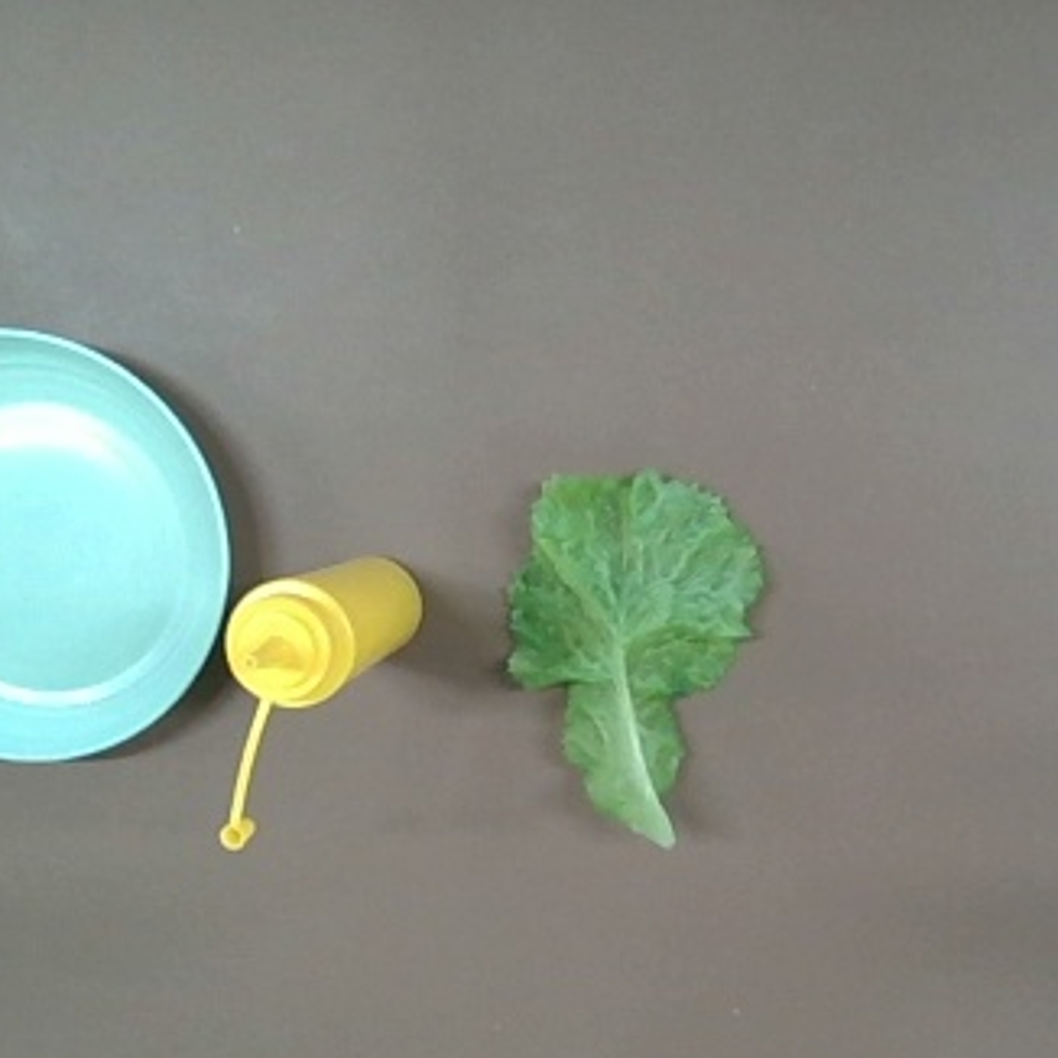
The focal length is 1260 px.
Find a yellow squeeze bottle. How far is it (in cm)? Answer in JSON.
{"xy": [329, 631], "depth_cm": 45.4}
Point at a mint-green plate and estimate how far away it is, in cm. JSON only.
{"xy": [14, 550], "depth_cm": 59.2}
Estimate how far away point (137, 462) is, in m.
0.58
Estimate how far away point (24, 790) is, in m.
0.62
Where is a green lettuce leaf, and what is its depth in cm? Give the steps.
Position in the image: (627, 595)
Edge pixels: (569, 764), (675, 478)
Size in the image = √((675 − 569)² + (764 − 478)²) = 305 px
Physical size ≈ 14.2 cm
Depth = focal length × physical size ÷ size in the image = 1260 × 14.2 ÷ 305 = 58.7 cm
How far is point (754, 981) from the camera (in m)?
0.63
